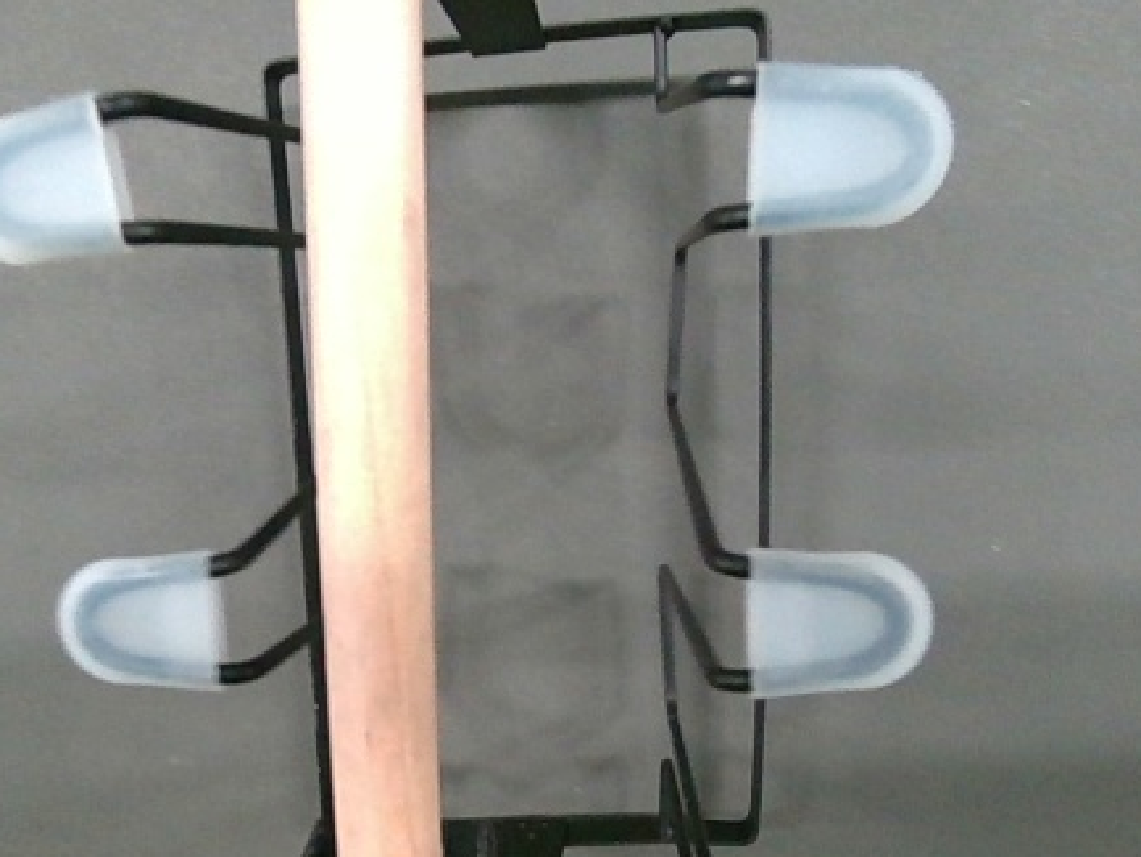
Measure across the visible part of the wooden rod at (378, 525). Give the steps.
Real size ≈ 1.3 cm
Edge pixels: (319, 528), (430, 524)
Size in the image = √((430 − 319)² + (528 − 524)²) = 111 px
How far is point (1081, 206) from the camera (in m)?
0.291
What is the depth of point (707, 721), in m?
0.323
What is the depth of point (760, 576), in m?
0.147
